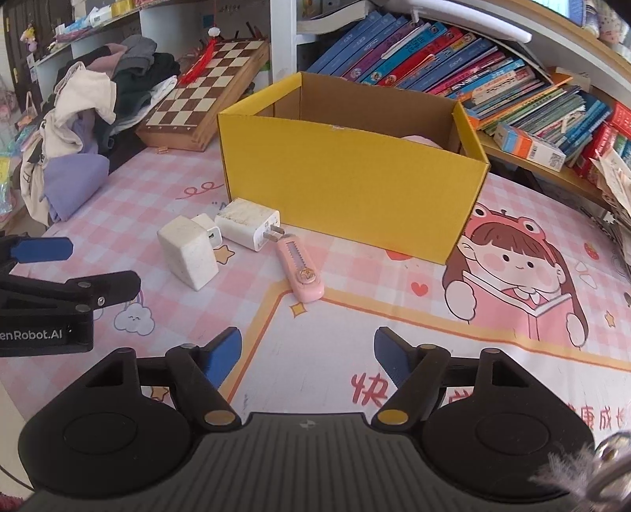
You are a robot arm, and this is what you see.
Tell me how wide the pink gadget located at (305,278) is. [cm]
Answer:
About 2.6 cm.
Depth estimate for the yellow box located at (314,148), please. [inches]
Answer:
About 9.1 in.
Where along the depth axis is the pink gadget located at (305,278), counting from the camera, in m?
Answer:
About 0.239 m.
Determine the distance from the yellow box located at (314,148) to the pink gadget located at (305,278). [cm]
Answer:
About 10.8 cm.
